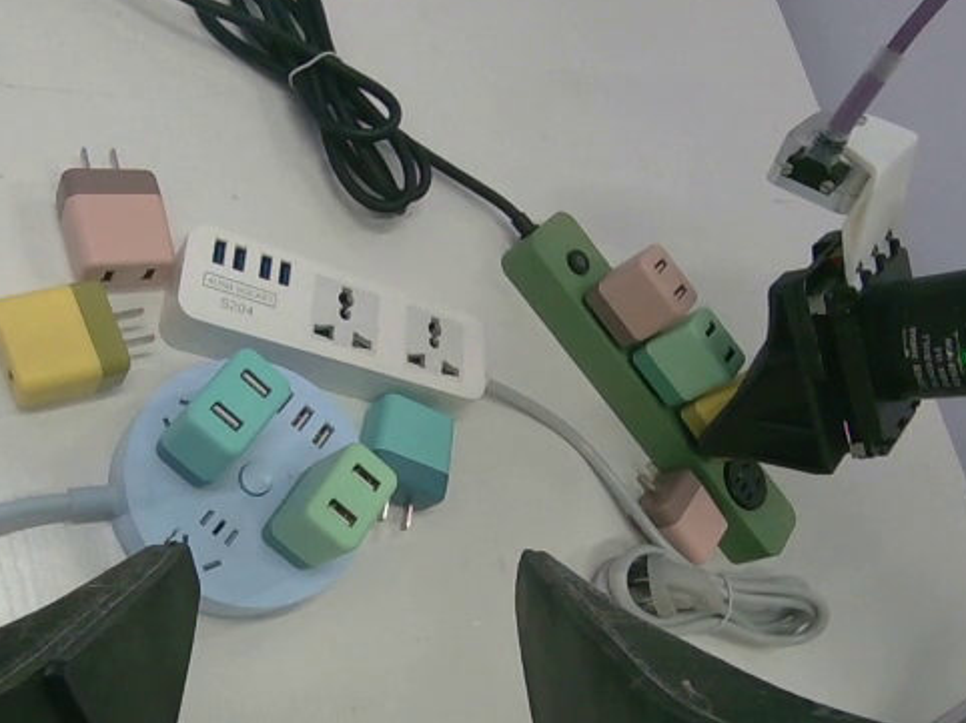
Which should a helper touch first if told to work through the objects from left to right in this photo, the yellow plug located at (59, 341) or the green power strip?
Answer: the yellow plug
If only the right half of the picture were blacked out, would the yellow plug be mostly blacked out too?
Answer: no
From the camera's spot, on which side of the socket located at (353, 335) should I tell someone to look for the green power strip, left or right?
Answer: right
